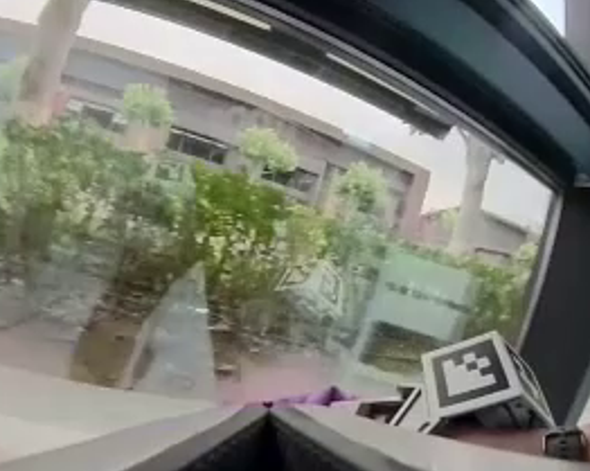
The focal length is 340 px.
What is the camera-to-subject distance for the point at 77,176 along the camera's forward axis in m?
0.286

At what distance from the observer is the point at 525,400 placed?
194mm

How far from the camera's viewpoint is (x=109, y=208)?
30.1cm

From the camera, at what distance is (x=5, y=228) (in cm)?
26.9

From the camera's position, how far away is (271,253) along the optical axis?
36.9cm

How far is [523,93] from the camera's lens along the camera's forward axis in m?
0.322

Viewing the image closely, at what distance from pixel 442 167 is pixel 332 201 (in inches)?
6.44

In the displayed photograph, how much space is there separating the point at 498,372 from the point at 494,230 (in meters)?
0.326

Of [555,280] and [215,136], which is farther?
[555,280]

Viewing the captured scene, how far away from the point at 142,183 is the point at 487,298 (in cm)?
51.4

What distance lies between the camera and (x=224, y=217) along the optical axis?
0.343m

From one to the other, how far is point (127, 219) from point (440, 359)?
307 mm

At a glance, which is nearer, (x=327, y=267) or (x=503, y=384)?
(x=503, y=384)

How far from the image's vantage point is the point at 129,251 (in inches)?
12.41

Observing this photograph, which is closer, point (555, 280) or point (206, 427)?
point (206, 427)

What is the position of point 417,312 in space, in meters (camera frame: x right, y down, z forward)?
(0.172, 0.106, 0.457)

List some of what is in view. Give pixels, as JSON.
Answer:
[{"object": "window glass", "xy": [111, 325]}]

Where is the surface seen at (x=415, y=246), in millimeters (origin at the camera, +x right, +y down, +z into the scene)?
(157, 14, 435)
